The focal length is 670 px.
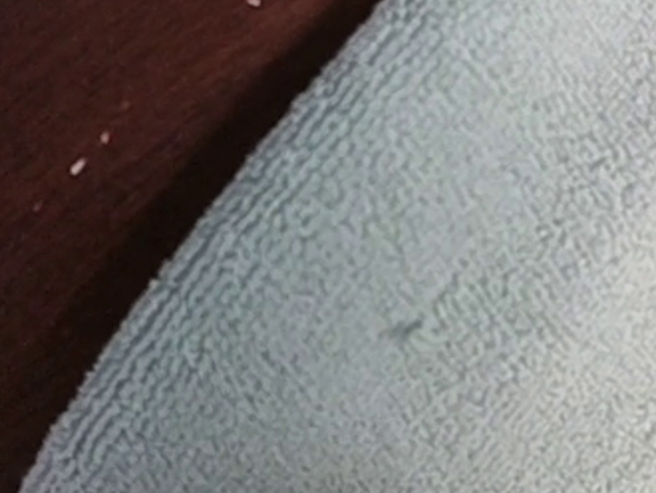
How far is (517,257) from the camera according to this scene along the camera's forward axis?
9.1 cm

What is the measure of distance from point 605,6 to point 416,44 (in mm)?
30

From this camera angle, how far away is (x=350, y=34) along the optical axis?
0.092 metres

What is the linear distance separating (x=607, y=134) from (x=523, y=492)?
0.180 ft

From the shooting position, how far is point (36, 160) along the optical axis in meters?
0.090

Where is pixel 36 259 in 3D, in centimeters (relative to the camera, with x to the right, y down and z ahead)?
(-4.2, 0.2, 9.1)

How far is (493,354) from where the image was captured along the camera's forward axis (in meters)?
0.092

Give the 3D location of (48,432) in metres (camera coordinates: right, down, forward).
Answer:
(-0.042, 0.028, 0.092)

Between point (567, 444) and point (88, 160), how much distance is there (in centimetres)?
8.1

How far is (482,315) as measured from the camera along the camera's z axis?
0.092 meters

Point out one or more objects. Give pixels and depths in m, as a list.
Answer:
- towel (593, 201): 0.091 m

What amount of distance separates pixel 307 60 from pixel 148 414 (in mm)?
54

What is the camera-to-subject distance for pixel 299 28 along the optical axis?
9.1 cm

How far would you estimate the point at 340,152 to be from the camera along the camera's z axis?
9.0 cm

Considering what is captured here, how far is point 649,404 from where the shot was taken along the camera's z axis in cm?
9.3
